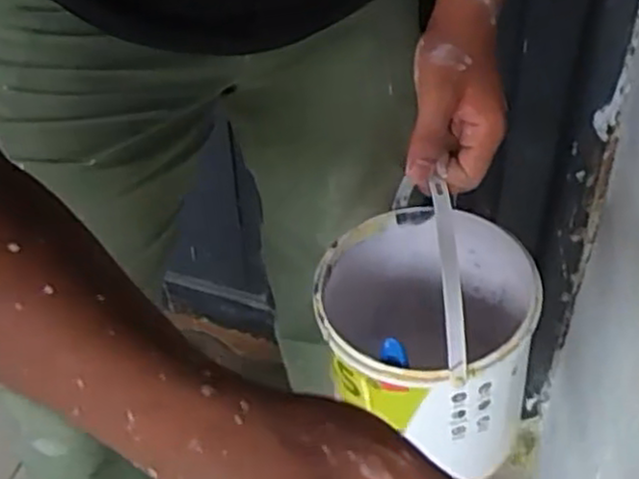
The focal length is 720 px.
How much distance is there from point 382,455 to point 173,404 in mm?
85

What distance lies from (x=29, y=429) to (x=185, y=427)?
1.444 ft

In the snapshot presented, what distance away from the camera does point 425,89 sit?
45.7cm

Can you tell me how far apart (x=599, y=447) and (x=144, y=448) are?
499 millimetres

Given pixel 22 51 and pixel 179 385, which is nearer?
pixel 179 385

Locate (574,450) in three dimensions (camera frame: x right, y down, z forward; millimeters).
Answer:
(268, 217, 765)

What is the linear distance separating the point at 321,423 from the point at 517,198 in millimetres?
662

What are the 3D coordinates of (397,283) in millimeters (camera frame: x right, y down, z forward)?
(78, 42, 717)

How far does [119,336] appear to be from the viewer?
0.968ft

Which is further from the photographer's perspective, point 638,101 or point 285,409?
point 638,101

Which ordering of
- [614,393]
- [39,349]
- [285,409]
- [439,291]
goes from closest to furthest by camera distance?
[285,409] → [39,349] → [614,393] → [439,291]

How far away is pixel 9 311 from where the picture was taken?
312 mm

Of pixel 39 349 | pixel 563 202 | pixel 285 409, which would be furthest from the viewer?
pixel 563 202

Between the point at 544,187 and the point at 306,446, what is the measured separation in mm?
666

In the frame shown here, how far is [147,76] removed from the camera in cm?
55.7

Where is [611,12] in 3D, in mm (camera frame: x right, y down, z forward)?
(279, -216, 645)

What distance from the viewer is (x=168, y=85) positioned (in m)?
0.565

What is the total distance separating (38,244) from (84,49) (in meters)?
0.255

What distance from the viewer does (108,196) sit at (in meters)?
0.576

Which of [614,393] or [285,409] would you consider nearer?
[285,409]

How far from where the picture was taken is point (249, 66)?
56.7 cm

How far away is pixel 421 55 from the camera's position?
18.12 inches

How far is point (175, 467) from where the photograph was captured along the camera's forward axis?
280 millimetres
